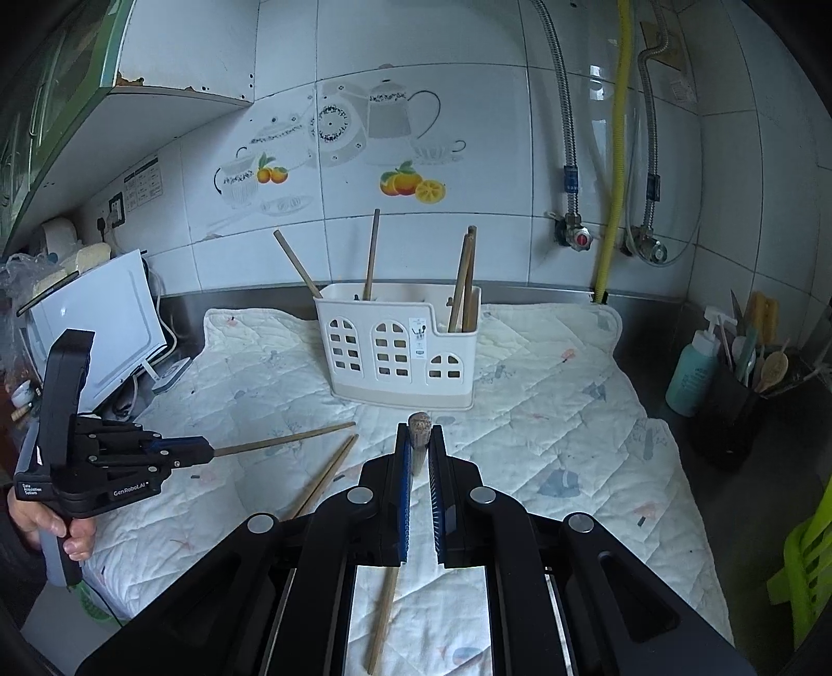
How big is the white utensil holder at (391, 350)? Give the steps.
True size ≈ 18.6 cm
Edge pixels: (324, 344), (475, 348)
Apparent size = √((475 − 324)² + (348 − 344)²) = 151 px
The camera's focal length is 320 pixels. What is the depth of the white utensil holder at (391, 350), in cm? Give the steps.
Depth = focal length × true size / apparent size = 320 × 18.6 / 151 = 39.4 cm
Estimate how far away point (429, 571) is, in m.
0.215
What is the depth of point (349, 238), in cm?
49.1
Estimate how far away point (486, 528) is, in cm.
6.5
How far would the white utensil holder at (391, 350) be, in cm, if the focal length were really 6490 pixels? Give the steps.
Depth = focal length × true size / apparent size = 6490 × 18.6 / 151 = 799.4 cm
